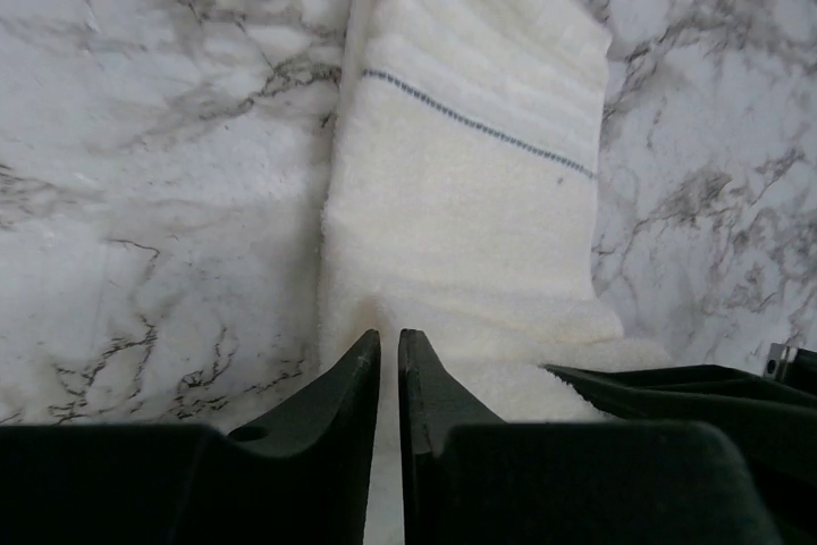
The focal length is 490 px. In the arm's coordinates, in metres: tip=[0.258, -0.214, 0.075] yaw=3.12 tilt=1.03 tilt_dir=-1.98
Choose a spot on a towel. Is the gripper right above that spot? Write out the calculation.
Towel: pixel (461, 209)
Going straight down, the gripper lands at: (314, 329)
Gap right in the picture ≈ 0.065 m
Gap up in the picture ≈ 0.053 m
Picture right, in the arm's axes = (cos(yaw), sin(yaw)) = (cos(3.12), sin(3.12)) = (-1.000, 0.022)
Picture up, in the arm's axes = (-sin(yaw), cos(yaw)) = (-0.022, -1.000)
Move = gap right × picture right + gap up × picture up = 0.065 × (-1.000, 0.022) + 0.053 × (-0.022, -1.000) = (-0.066, -0.052) m
New position = tip + move = (0.258, -0.214) + (-0.066, -0.052) = (0.192, -0.266) m
Distance to move = √((-0.066)² + (-0.052)²) = 0.084 m
Lined up (within 0.02 m)? 0.084 ≥ 0.02, so no
